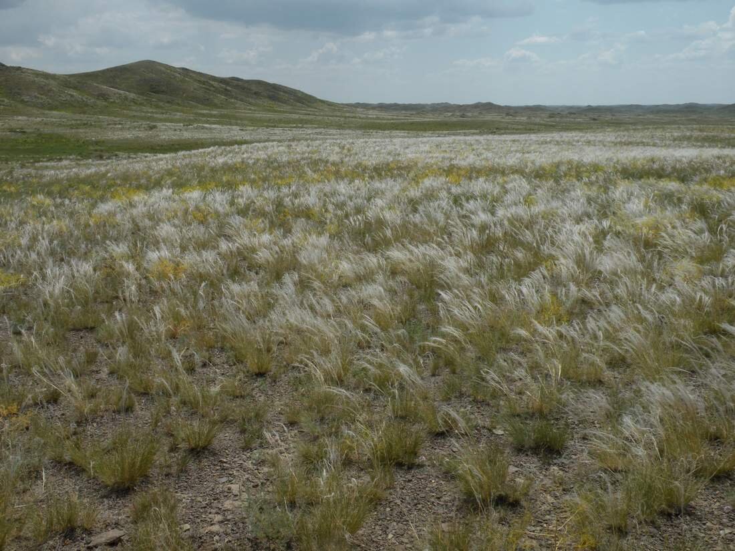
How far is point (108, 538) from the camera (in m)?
2.301
